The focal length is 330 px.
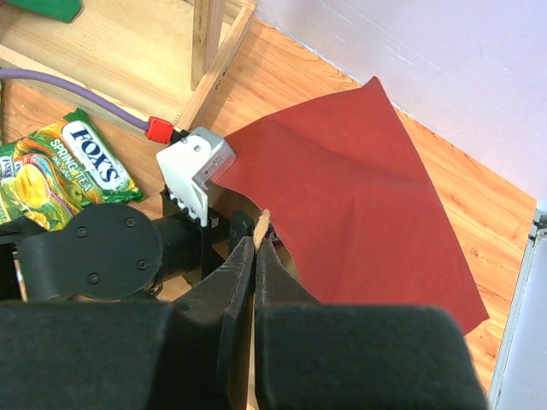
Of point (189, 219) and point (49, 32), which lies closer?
point (189, 219)

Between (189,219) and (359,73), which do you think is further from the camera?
(359,73)

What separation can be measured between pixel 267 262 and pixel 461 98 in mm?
489

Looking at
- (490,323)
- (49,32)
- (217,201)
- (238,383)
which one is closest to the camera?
(238,383)

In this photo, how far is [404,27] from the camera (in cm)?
42.5

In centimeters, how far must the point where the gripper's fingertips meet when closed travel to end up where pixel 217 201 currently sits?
14.5

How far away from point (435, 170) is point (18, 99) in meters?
0.601

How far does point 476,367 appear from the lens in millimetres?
480

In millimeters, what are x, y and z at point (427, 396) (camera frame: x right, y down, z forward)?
(13, 17, 28)

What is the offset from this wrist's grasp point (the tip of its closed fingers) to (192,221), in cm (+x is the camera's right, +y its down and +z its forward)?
(-6.3, -0.3, 14.5)

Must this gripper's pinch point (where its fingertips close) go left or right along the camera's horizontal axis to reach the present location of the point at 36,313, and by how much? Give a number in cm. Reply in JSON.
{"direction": "left", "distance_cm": 1.7}

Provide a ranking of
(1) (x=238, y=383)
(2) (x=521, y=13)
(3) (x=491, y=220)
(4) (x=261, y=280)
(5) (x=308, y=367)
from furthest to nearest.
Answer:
(3) (x=491, y=220)
(2) (x=521, y=13)
(4) (x=261, y=280)
(1) (x=238, y=383)
(5) (x=308, y=367)

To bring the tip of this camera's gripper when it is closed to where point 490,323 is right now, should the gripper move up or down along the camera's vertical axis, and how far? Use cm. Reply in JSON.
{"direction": "down", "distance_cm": 16.4}

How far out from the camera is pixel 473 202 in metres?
0.543

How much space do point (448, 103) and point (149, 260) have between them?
1.584 ft

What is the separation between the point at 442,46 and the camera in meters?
0.423

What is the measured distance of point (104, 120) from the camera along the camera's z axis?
1.384 ft

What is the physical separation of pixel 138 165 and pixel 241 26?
231mm

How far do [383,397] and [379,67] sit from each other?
0.539m

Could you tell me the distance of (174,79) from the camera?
458 mm

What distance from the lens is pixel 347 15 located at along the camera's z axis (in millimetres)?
448

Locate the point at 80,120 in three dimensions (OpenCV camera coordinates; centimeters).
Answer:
(-23.2, -10.0, 40.1)

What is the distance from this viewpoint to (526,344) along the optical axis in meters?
0.529

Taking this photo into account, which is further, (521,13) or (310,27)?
(310,27)

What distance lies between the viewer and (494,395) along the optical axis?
50.9 centimetres

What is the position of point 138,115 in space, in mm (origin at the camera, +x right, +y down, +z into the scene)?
(-155, -102, 388)

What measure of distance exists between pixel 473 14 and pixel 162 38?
39.5 cm
